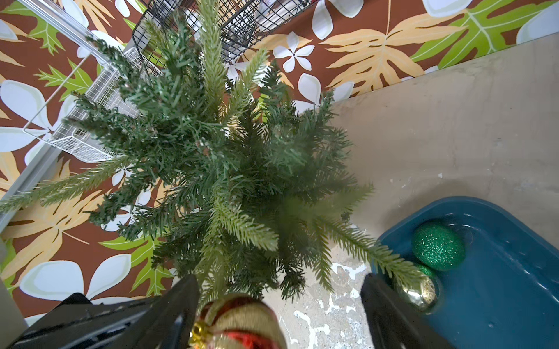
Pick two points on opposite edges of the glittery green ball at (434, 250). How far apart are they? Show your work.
Real size ≈ 5.2 cm
Edge pixels: (426, 264), (450, 229)
Apparent size = √((450 - 426)² + (264 - 229)²) = 42 px
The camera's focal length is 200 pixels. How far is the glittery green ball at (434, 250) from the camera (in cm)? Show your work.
Distance from the camera = focal length · real size / apparent size = 200 · 5.2 / 42 = 24.8 cm
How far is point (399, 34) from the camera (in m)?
0.385
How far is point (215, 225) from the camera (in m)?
0.161
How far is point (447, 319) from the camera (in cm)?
25.3
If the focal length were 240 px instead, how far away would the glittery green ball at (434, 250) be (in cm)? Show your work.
Distance from the camera = focal length · real size / apparent size = 240 · 5.2 / 42 = 29.7 cm
